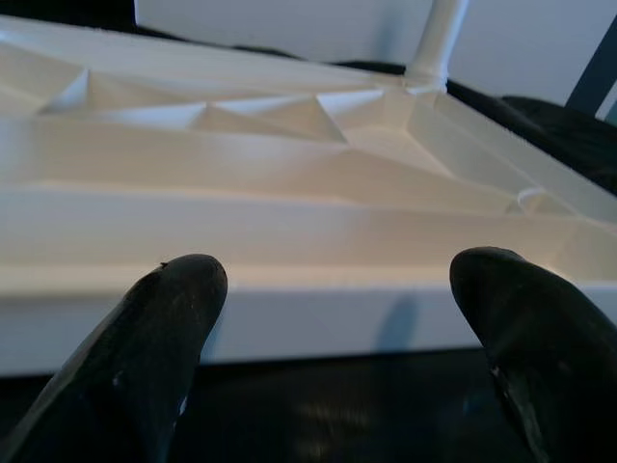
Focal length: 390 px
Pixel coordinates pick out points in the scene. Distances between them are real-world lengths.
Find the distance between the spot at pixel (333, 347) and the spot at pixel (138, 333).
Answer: 90 mm
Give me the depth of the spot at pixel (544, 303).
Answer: 72 mm
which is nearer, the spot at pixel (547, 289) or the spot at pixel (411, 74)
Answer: the spot at pixel (547, 289)
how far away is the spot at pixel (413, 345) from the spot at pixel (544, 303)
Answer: 85 mm
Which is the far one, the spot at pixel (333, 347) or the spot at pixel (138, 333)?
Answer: the spot at pixel (333, 347)
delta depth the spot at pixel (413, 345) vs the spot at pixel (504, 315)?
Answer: 71 mm
